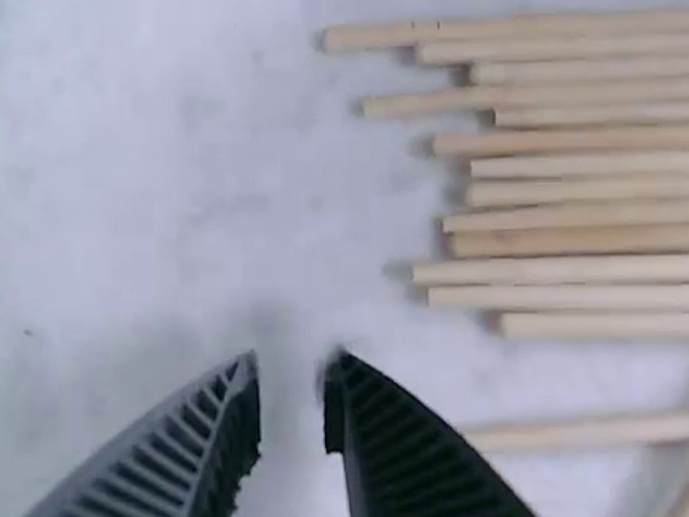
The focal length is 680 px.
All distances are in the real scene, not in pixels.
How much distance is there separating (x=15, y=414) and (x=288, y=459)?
55 millimetres

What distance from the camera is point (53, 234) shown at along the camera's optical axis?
5.39 inches

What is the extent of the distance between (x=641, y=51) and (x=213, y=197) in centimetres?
9.2

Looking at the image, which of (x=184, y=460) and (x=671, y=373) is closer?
(x=184, y=460)

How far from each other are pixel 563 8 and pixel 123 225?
0.102 m

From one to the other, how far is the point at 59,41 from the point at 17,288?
2.11 inches

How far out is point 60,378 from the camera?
0.441 ft

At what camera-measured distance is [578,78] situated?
0.464 ft

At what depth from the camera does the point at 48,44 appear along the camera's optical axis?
5.54 inches

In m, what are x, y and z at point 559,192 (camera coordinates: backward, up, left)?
(-0.138, 0.013, -0.042)

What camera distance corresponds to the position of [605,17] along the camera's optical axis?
143mm

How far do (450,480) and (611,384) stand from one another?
54mm

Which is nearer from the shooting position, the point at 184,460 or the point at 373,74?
the point at 184,460

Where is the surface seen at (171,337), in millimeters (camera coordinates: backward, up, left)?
(-136, -16, 35)

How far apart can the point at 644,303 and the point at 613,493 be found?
3.7 centimetres

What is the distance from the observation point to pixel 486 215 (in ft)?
0.432

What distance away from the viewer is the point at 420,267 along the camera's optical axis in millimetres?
134

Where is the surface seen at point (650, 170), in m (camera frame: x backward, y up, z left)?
(-0.140, 0.017, -0.060)

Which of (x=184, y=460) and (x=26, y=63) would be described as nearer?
(x=184, y=460)

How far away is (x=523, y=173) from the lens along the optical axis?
13.6cm

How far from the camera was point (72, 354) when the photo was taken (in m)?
0.135
